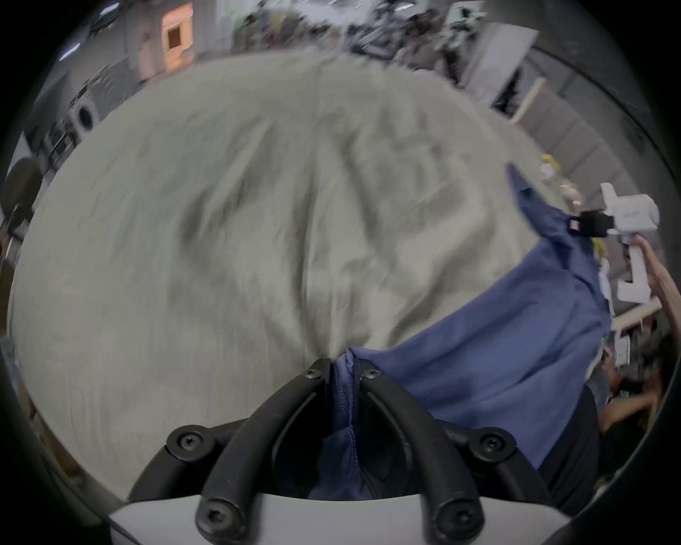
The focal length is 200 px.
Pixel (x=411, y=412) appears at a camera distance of 2 in.
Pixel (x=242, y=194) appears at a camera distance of 5 in.
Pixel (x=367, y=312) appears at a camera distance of 5 in.
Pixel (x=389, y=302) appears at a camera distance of 5 in.
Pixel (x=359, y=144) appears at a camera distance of 6 in.
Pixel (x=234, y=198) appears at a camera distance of 5 in.
